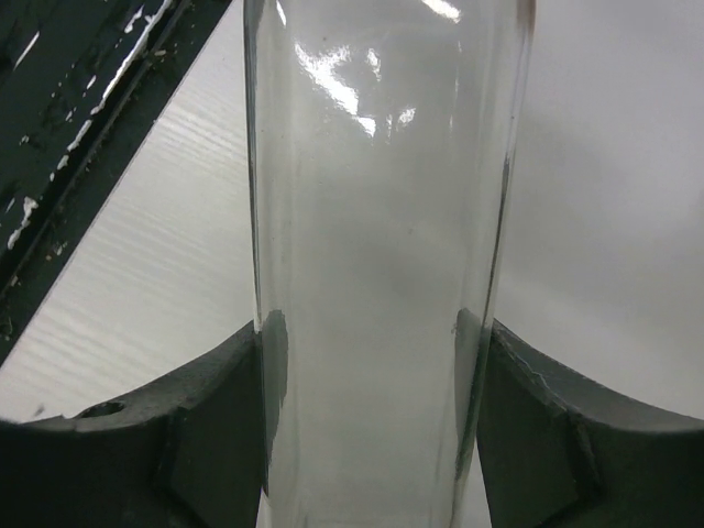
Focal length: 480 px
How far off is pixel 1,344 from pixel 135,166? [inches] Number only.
4.0
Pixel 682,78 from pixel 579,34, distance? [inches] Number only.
3.6
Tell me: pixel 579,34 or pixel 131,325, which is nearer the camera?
pixel 131,325
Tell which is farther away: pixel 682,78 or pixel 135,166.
pixel 682,78
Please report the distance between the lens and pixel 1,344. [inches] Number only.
8.8
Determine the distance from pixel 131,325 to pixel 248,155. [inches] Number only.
4.0
